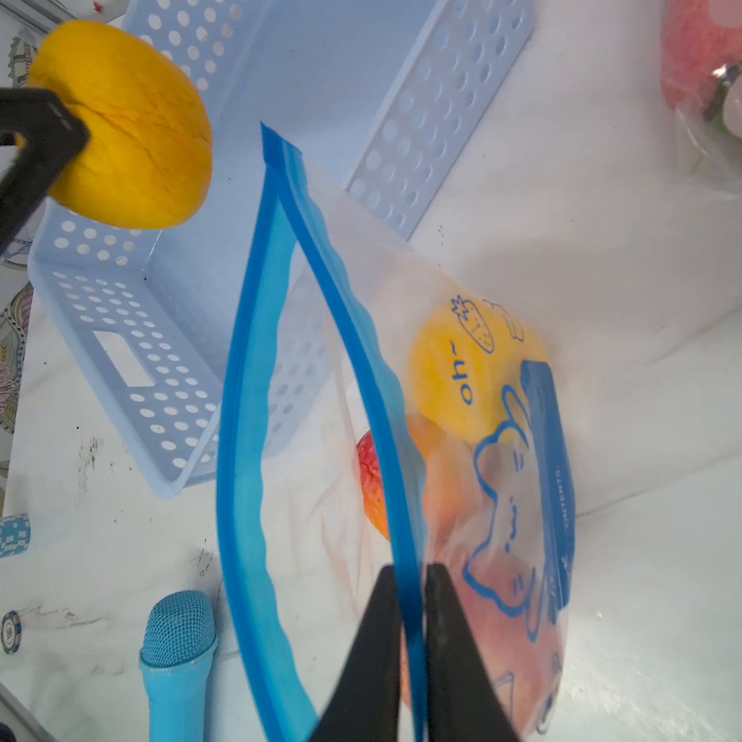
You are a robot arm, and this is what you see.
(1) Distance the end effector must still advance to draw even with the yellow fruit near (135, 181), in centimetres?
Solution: Roughly 8.8 cm.
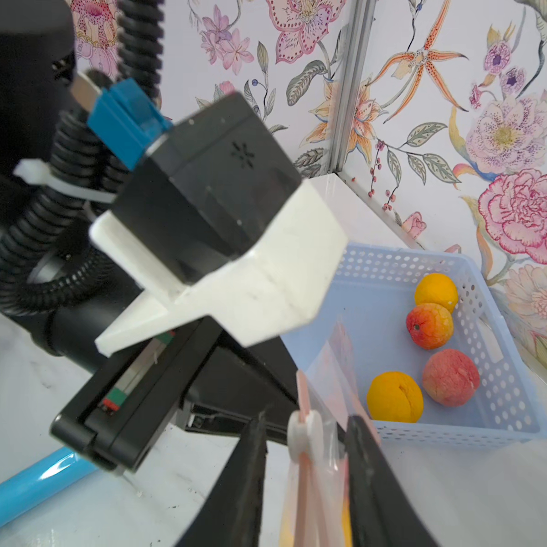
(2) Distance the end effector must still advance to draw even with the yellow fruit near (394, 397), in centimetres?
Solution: Roughly 19.3 cm.
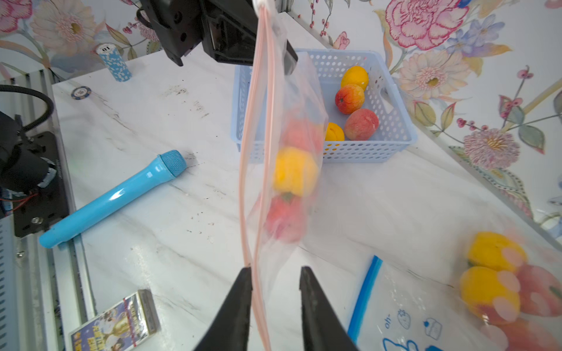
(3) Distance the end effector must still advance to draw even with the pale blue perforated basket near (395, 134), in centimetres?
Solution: Roughly 33.3 cm.
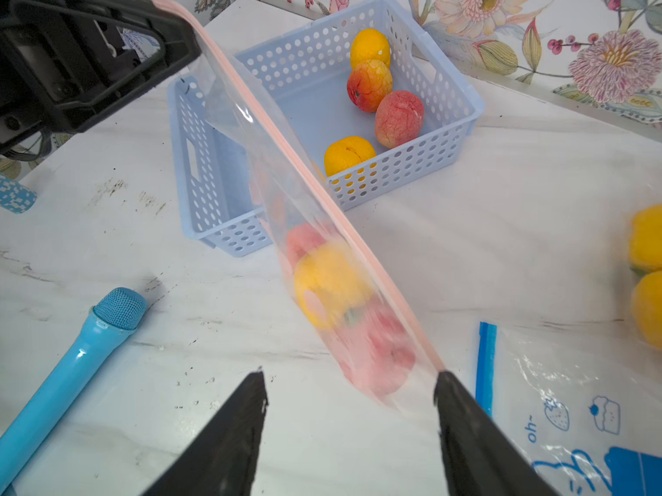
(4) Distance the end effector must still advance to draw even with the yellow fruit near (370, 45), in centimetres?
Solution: Roughly 40.8 cm.
